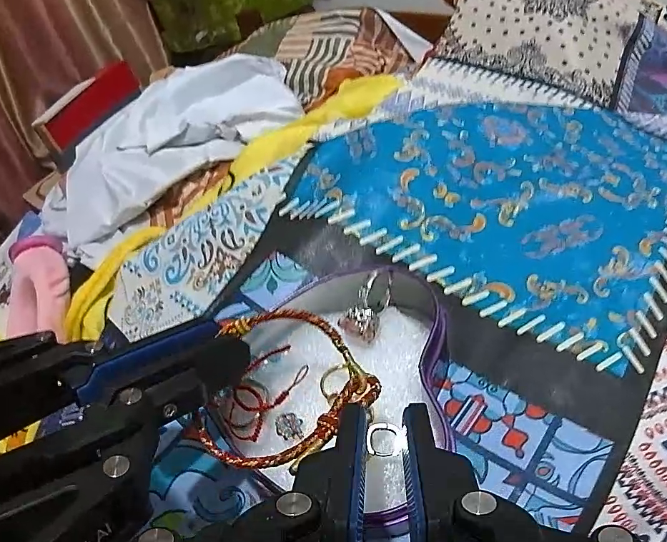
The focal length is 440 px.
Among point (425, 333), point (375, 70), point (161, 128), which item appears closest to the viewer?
point (425, 333)

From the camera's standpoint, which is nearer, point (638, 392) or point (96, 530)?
point (96, 530)

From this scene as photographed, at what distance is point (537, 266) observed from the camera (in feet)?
0.67

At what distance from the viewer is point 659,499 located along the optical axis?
106 mm

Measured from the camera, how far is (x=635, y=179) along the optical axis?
0.23 metres

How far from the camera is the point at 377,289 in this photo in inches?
6.96

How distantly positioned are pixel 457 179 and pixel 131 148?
59.3 centimetres

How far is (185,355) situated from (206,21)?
59.72 inches

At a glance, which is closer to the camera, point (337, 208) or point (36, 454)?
point (36, 454)

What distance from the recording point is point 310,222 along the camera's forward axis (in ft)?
0.79

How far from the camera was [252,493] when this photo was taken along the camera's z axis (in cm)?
16.1

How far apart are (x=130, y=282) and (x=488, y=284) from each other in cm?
25.2

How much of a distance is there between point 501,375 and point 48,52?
1.78 metres

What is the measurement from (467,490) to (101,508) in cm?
8.0

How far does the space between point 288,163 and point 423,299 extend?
0.15 meters

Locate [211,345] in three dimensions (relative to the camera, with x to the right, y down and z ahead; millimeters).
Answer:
(-43, 25, 149)

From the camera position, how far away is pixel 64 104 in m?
0.89

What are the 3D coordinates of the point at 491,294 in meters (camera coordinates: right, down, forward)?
(0.075, 0.010, 0.200)

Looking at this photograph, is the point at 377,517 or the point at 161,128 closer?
the point at 377,517

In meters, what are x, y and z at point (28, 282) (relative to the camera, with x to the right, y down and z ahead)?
(-0.442, 0.005, 0.527)

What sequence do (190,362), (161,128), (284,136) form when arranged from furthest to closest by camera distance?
(161,128) > (284,136) > (190,362)

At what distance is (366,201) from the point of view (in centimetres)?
23.5

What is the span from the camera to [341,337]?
17.8 centimetres
